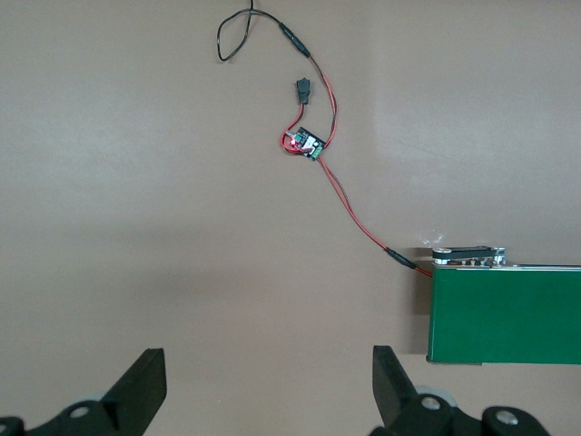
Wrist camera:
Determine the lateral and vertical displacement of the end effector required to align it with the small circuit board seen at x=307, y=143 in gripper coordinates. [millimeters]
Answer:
right by 32mm / up by 153mm
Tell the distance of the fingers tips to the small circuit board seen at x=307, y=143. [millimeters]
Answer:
around 444mm
